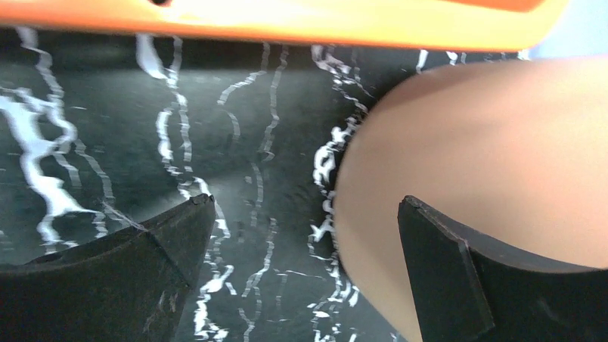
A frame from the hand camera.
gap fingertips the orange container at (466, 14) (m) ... 0.099
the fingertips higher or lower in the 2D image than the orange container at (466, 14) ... lower
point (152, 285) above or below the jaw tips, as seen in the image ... below
